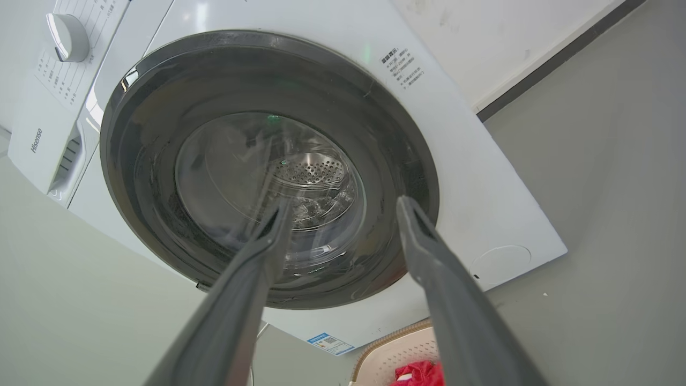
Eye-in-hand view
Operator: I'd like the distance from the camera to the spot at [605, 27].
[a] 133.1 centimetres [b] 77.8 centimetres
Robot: [b] 77.8 centimetres
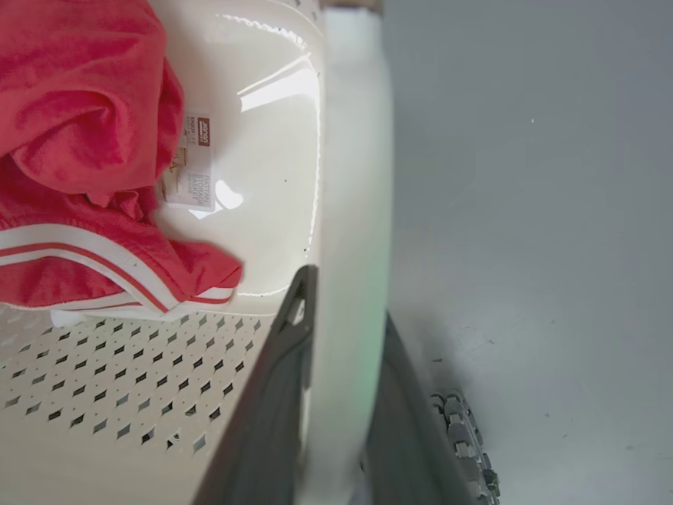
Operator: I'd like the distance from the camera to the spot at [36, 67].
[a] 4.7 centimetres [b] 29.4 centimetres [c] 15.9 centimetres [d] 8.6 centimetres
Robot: [c] 15.9 centimetres
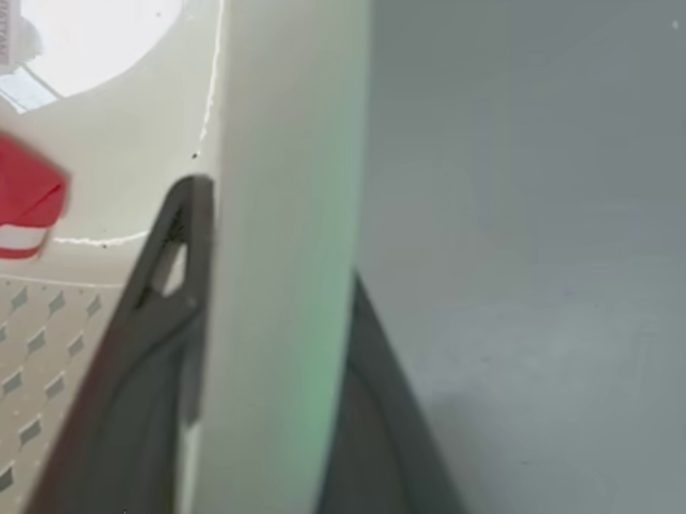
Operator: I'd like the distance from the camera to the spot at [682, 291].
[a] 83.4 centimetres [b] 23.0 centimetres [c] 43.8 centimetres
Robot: [c] 43.8 centimetres
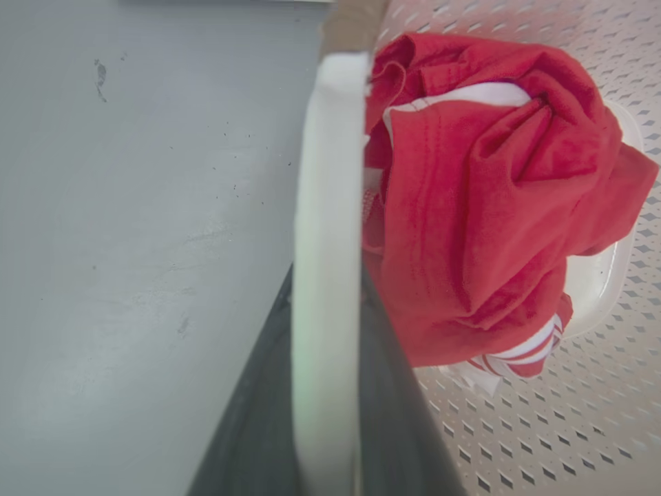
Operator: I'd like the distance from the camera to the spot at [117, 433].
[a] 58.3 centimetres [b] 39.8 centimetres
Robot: [b] 39.8 centimetres
